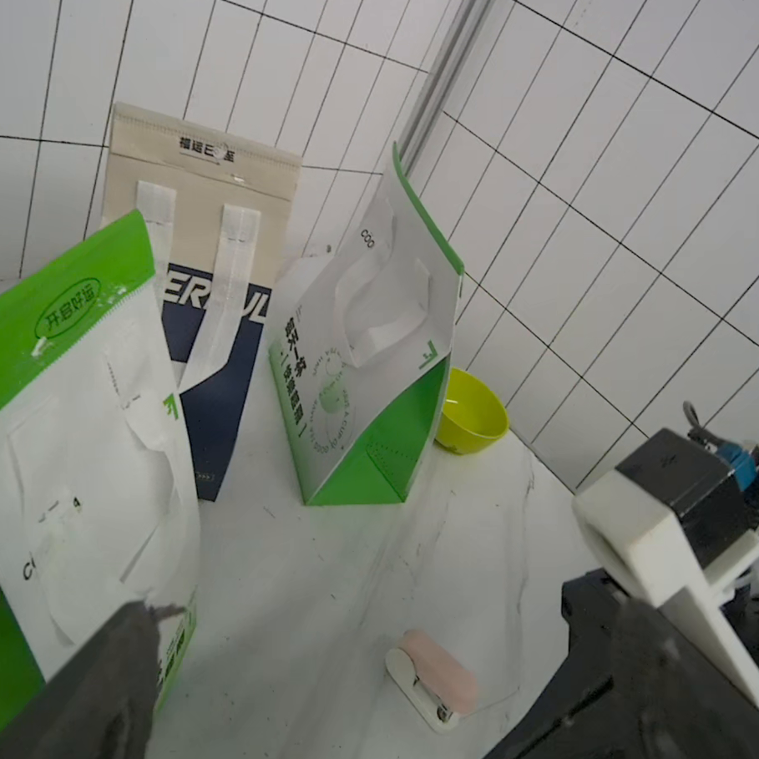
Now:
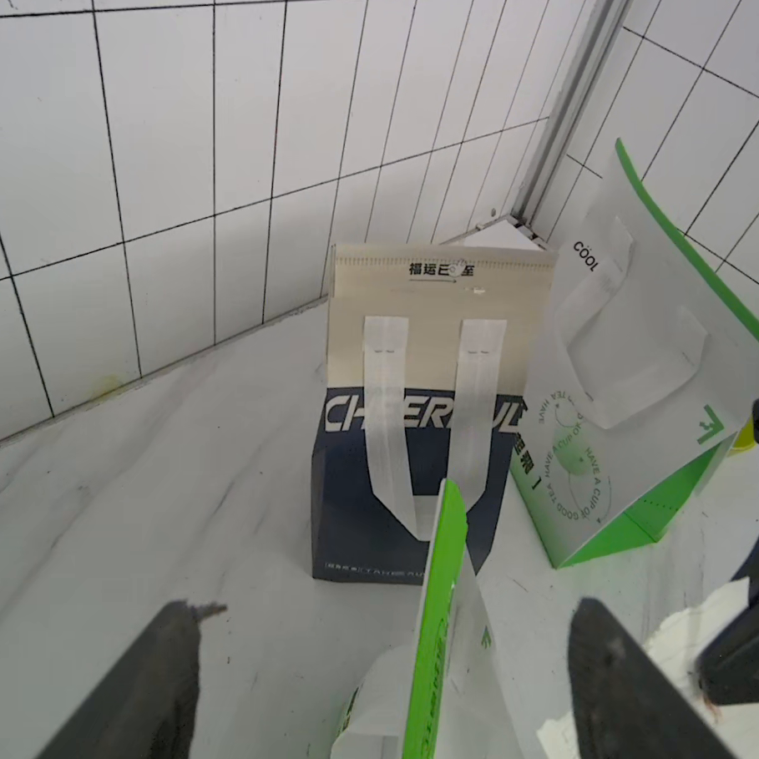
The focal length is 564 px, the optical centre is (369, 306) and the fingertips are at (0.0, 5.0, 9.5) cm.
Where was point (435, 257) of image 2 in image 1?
[203, 136]
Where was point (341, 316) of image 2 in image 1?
[116, 176]
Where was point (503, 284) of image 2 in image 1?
[259, 176]
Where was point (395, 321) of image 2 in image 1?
[164, 192]
